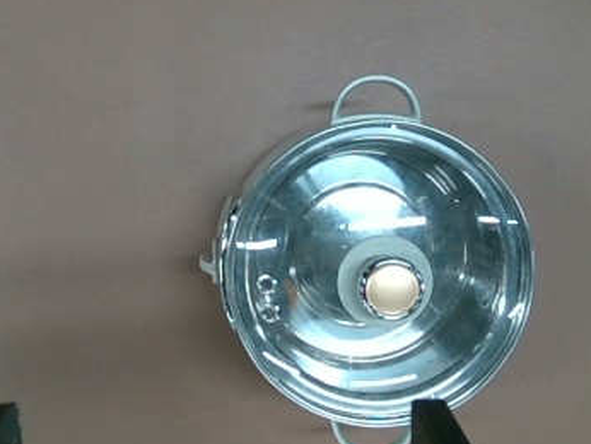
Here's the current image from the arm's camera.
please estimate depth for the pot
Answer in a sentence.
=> I'd say 18 in.
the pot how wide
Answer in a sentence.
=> It's about 10 in across.
